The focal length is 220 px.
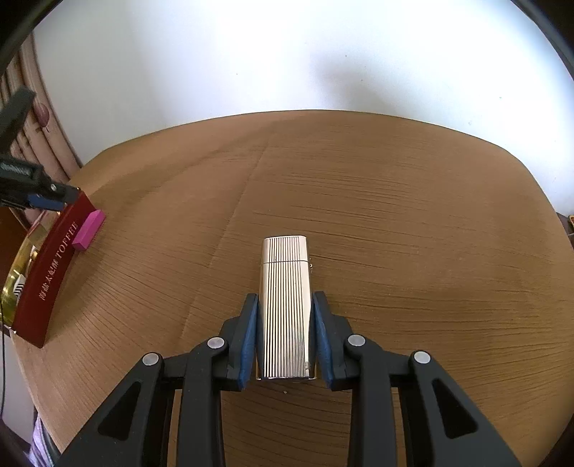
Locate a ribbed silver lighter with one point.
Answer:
[285, 305]

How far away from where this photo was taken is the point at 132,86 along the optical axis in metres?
0.33
